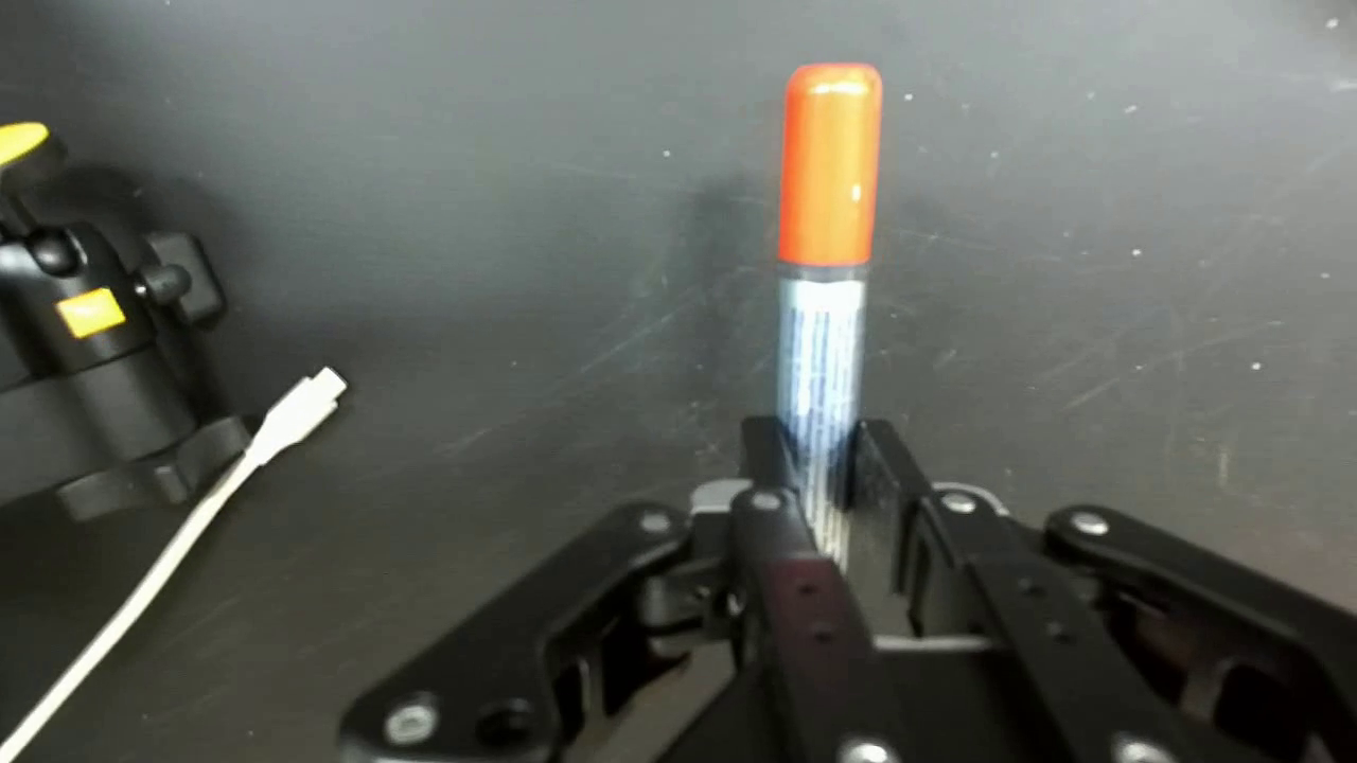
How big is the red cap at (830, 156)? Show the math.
Real span ~ 3.7 cm
Edges: (825, 265), (835, 64)
Span in the image = sqrt((835 - 825)**2 + (265 - 64)**2) = 201 px
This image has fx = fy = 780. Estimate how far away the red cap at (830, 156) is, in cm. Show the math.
Distance = focal length * real span / span in the image = 780 * 3.7 / 201 = 14.4 cm
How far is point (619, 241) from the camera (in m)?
0.215
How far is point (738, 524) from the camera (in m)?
0.123
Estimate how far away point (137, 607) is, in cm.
22.4
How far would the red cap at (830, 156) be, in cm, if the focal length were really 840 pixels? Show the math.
Distance = focal length * real span / span in the image = 840 * 3.7 / 201 = 15.5 cm
